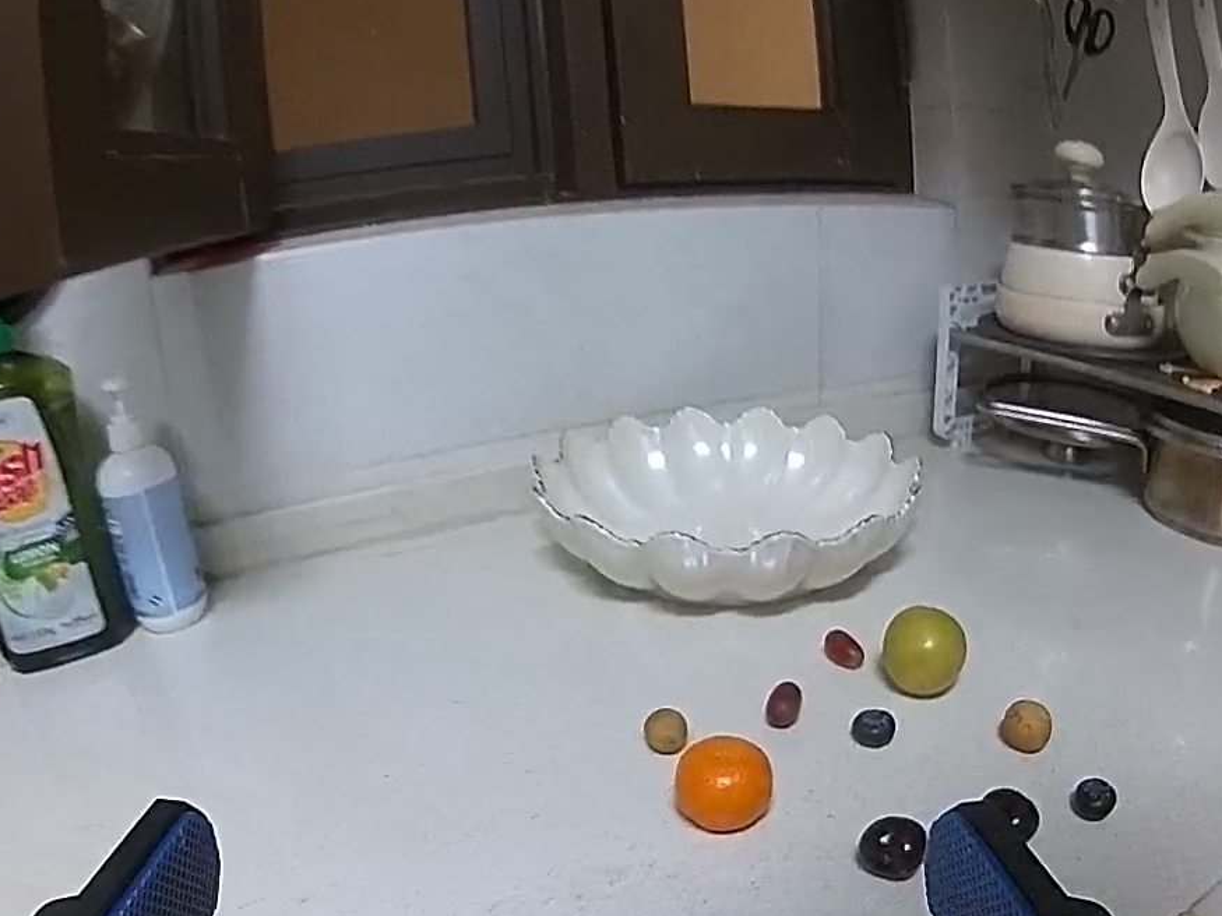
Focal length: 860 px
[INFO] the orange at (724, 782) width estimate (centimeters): 4.3
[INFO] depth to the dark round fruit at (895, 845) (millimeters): 329
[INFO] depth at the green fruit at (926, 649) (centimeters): 43.4
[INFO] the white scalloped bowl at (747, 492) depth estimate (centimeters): 70.4
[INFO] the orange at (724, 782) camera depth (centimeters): 36.5
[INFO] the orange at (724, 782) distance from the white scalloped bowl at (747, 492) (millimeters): 381
